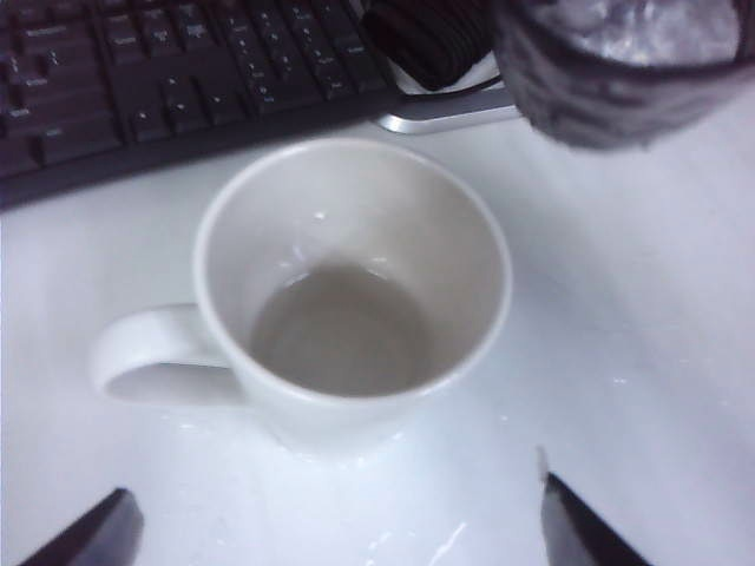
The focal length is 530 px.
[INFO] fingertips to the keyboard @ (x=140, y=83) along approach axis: 237 mm
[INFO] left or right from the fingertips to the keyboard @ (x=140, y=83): left
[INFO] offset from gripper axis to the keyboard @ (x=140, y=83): left by 124 mm, up by 34 mm
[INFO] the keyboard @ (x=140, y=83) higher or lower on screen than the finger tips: higher
